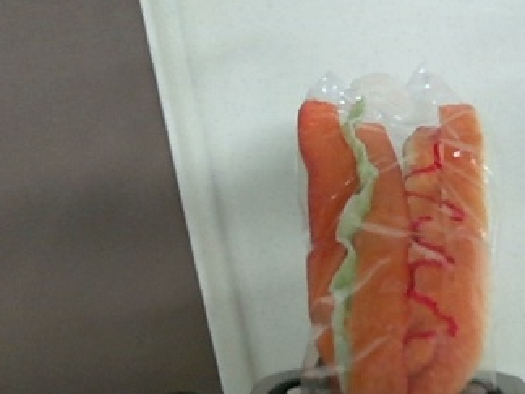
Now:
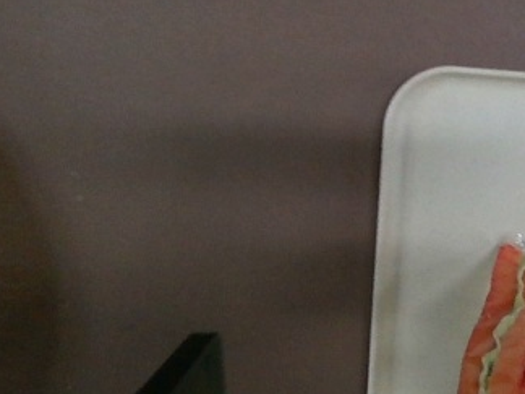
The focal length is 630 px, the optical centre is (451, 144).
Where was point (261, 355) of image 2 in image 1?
[61, 343]
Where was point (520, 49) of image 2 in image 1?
out of view
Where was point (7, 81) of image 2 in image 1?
out of view
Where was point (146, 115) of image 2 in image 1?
out of view
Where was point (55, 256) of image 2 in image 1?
out of view
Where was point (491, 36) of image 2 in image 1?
out of view
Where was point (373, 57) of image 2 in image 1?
out of view
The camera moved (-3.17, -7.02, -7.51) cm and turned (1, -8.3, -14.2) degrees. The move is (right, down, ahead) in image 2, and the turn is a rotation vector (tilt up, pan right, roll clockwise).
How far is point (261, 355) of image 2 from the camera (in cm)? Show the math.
Same point in image 1: (61, 343)
Lens distortion: small
With the camera's turn undone = (61, 343) rotated by (-1, 8.3, 14.2) degrees = (141, 255)
Parallax in x = 141 - 261 = -120 px
Pixels from centre = 141 - 451 = -310 px
Depth = (focal length * move right - pixels from centre * move ahead) / parallax = (630 * (-3.17) - (-310) * (-7.51)) / (-120) = (-1997.1 - 2328.1) / (-120) = -4325.2 / (-120) = 36.0 cm
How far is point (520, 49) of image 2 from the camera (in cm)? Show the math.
Same point in image 1: out of view, so can't triangulate
Estimated depth: about 32.8 cm
